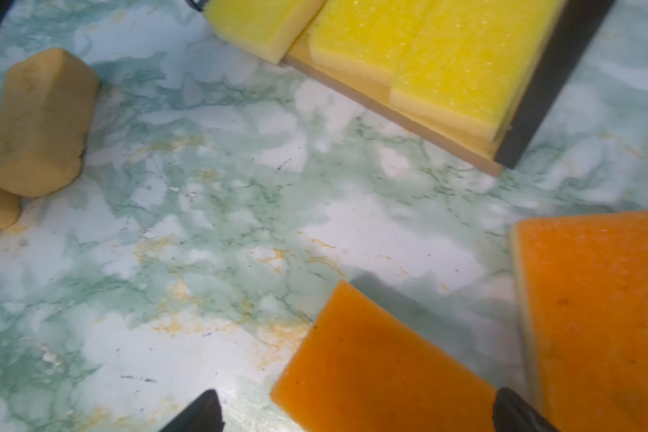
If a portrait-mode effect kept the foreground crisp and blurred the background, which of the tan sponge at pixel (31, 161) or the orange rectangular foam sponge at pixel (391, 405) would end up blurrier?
The tan sponge.

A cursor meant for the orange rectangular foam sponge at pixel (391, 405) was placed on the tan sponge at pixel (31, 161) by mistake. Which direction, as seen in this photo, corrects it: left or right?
Right.

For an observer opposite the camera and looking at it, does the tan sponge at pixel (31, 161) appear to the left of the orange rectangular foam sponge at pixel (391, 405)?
No.

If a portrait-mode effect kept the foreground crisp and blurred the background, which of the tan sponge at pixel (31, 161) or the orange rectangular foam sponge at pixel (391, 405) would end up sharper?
The orange rectangular foam sponge.

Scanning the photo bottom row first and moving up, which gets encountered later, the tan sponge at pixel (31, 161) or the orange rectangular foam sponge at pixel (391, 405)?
The tan sponge.

